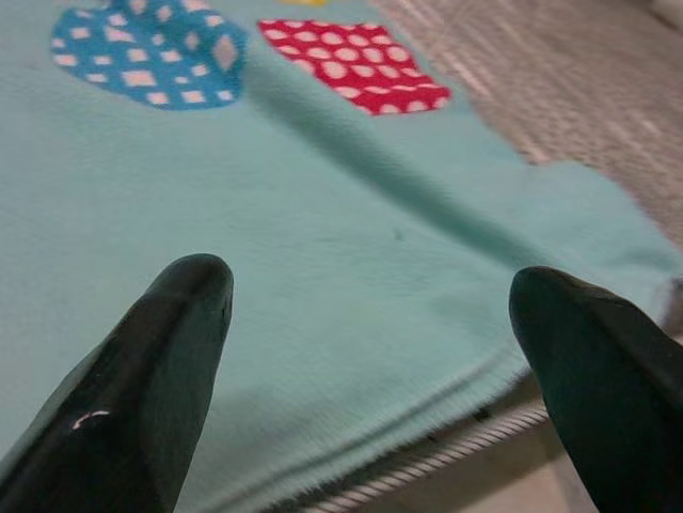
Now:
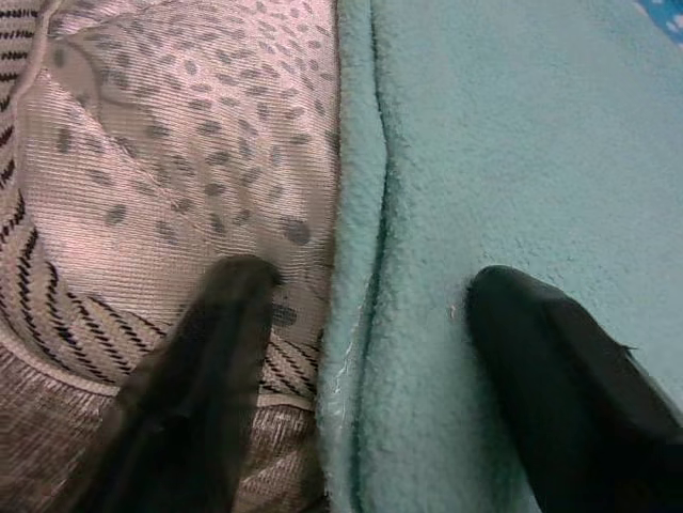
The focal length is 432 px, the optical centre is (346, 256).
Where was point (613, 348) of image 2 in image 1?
on the gripper
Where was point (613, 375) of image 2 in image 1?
on the gripper
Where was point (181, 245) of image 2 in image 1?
out of view
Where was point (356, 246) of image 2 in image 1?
out of view
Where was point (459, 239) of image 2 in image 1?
out of view
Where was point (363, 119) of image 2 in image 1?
out of view
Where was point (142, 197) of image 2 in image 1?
out of view
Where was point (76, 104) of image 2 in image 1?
out of view
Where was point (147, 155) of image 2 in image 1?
out of view
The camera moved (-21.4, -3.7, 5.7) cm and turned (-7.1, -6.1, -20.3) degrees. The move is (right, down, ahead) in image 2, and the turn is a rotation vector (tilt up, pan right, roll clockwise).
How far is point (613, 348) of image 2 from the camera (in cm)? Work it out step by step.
Same point in image 1: it moves with the camera, so can't triangulate
Depth by eye ~ 6.5 cm
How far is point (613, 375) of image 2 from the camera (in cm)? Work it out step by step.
Same point in image 1: it moves with the camera, so can't triangulate
Depth by eye ~ 6.1 cm
